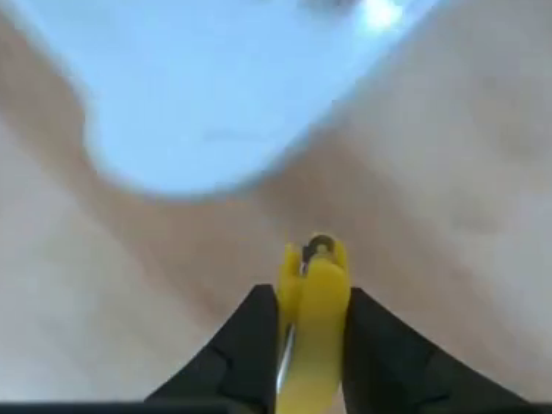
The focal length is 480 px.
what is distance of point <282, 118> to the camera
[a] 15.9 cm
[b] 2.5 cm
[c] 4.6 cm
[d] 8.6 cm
[a]
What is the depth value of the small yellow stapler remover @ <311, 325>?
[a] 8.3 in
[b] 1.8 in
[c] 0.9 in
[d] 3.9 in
[d]
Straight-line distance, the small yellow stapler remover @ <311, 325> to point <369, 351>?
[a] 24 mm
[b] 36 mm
[a]
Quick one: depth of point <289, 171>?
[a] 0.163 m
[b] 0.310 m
[a]
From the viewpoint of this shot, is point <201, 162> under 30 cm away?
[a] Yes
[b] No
[a]
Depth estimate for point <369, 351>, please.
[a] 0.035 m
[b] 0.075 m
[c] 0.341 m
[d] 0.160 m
[b]
